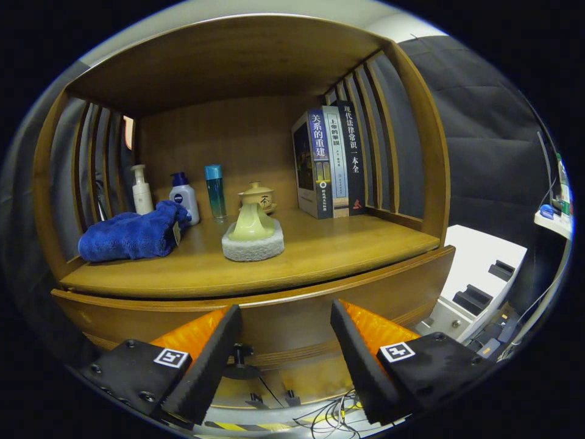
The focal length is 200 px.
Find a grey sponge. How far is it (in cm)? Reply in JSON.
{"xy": [241, 250], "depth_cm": 21.4}
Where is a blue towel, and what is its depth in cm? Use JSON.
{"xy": [132, 236], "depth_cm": 21.2}
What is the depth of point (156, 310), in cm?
12.5
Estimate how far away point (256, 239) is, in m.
0.22
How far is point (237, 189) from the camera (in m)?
0.50
